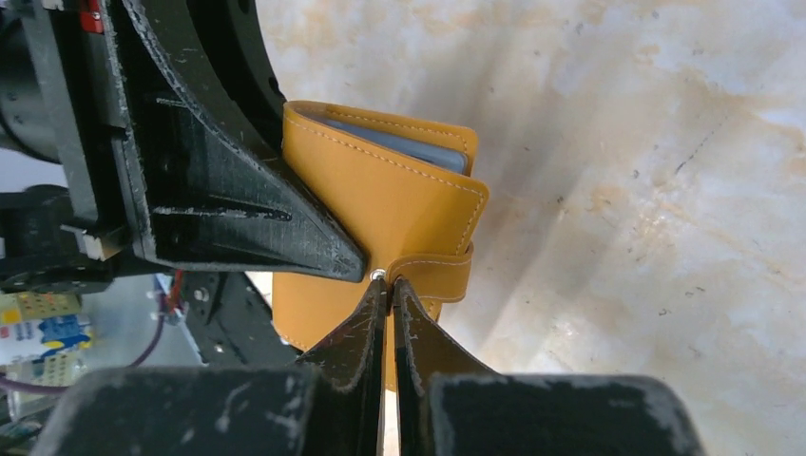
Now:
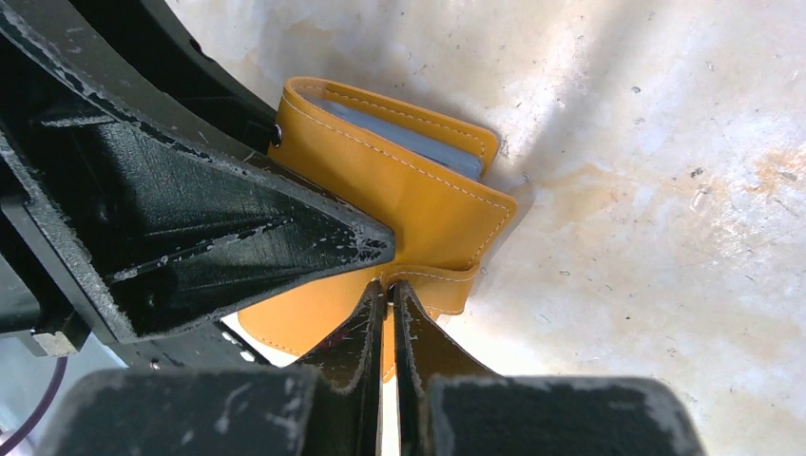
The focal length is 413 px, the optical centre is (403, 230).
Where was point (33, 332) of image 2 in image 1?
moved
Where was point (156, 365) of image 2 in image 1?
[220, 347]
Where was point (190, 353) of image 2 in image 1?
[245, 339]
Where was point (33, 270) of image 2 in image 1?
moved
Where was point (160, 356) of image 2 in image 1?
[224, 340]
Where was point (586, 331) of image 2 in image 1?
[503, 313]
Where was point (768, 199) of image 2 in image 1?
[598, 216]
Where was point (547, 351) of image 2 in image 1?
[480, 330]
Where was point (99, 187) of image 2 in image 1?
moved
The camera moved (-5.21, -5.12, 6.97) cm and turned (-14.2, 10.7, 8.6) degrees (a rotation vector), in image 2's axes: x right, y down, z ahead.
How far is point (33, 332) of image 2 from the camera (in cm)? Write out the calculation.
Match in image 1: it moved, so can't triangulate
Depth by eye ≈ 10.1 cm
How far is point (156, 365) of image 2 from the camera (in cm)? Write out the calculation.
Match in image 1: (220, 347)
Lens distortion: small
Without the rotation = (220, 347) rotated by (14.2, -10.7, -8.6) degrees = (144, 281)
Shift in y = 281 - 365 = -84 px
Pixels from centre = 281 - 230 = 51 px
Depth = (focal length · move down - pixels from centre · move ahead) / shift = (413 · (-5.12) - 51 · 6.97) / (-84) = (-2114.56 - 355.47) / (-84) = -2470.03 / (-84) = 29.4 cm
